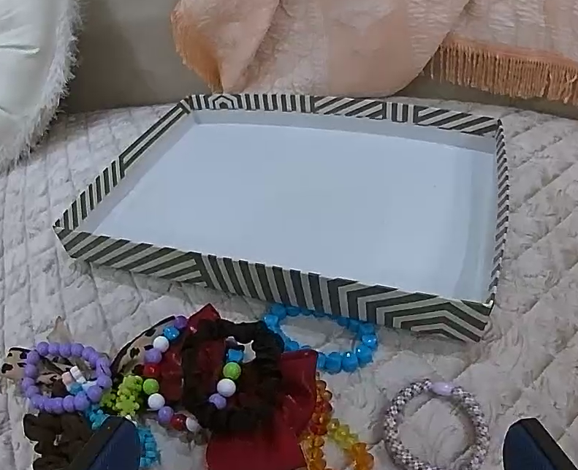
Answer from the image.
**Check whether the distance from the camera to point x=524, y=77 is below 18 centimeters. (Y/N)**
N

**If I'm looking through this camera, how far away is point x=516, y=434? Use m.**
about 0.092 meters

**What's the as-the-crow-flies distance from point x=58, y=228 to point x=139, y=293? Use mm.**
about 90 millimeters

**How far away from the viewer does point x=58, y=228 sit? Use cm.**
about 33.0 centimeters

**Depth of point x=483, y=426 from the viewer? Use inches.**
about 8.0 inches

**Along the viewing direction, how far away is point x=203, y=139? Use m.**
about 0.468 meters

